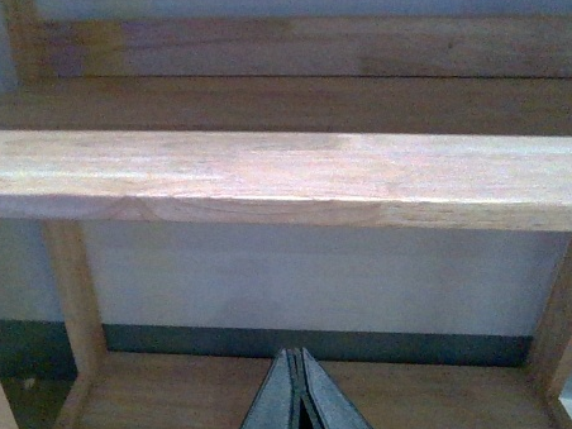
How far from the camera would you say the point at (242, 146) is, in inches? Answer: 14
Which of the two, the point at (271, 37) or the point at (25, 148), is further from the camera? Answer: point at (271, 37)
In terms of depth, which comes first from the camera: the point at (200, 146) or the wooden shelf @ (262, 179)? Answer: wooden shelf @ (262, 179)
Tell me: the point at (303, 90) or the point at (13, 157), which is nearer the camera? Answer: point at (13, 157)
